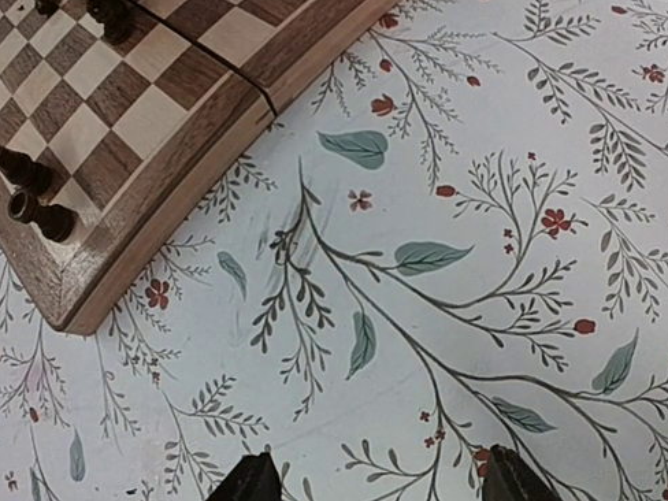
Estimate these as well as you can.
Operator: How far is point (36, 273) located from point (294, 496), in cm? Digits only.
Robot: 15.4
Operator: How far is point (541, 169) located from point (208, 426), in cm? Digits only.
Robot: 18.6
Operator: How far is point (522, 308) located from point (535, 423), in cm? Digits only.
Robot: 4.8
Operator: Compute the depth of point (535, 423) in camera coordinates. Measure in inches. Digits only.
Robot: 6.6
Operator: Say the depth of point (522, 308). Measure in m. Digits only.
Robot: 0.181
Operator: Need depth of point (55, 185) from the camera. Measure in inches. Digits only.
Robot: 8.0
